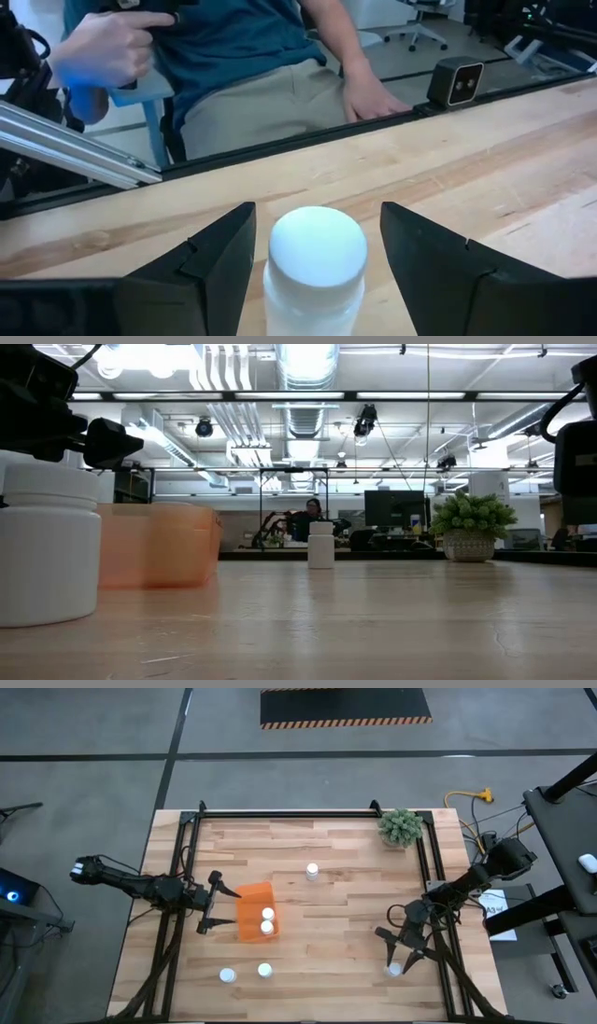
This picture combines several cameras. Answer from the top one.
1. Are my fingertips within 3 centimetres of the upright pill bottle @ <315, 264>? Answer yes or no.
Yes.
